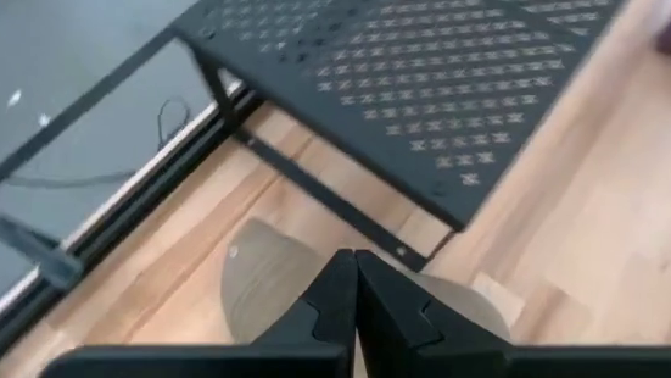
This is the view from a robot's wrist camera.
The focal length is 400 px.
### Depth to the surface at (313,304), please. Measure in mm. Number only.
72

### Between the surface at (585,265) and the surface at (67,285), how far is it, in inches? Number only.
16.2

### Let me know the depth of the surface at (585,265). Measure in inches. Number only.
12.9

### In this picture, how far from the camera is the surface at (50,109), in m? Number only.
1.344

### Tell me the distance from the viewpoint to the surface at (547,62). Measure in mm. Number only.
238

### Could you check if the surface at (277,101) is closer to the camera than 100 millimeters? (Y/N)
N

